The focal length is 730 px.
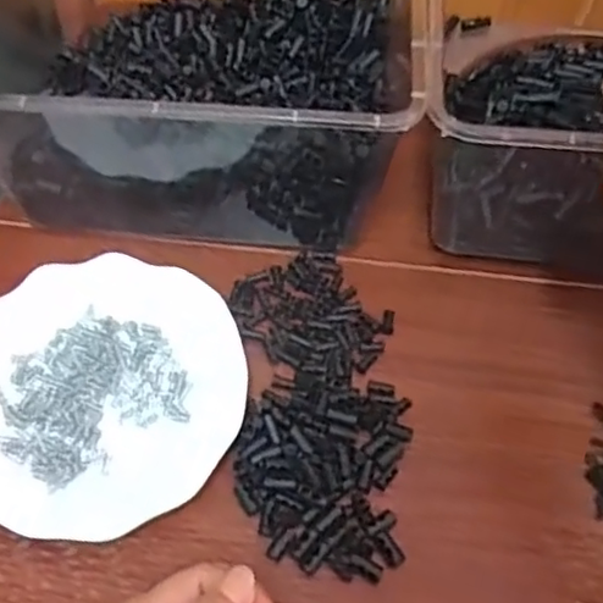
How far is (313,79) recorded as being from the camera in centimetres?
55.5

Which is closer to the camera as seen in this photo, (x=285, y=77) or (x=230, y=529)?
(x=230, y=529)

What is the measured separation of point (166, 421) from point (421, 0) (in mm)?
305

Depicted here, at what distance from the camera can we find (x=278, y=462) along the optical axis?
1.423 ft

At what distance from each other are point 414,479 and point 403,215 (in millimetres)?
203

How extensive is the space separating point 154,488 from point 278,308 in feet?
0.48

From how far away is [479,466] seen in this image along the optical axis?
44.8cm

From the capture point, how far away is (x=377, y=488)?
43.7 cm

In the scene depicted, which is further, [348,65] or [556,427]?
[348,65]

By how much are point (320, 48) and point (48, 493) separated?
14.85 inches

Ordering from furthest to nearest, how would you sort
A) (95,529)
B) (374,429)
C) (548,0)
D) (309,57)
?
(548,0)
(309,57)
(374,429)
(95,529)

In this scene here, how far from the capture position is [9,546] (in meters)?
0.42

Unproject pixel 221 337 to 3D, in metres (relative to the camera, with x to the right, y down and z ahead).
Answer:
(-0.052, 0.023, 0.471)

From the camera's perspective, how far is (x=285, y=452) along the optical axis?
0.44 meters

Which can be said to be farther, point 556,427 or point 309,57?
point 309,57

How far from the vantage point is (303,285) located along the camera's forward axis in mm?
511

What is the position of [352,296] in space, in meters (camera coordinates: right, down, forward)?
(0.034, -0.004, 0.509)

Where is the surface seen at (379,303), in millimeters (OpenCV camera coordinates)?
(52, 1, 507)

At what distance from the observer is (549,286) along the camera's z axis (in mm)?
516

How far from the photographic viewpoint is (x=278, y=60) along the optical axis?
0.56 metres

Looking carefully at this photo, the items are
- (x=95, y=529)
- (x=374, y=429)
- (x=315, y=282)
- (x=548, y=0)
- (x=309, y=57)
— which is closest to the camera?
(x=95, y=529)

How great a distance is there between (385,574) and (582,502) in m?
0.12

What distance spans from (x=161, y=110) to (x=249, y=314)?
15.6 cm
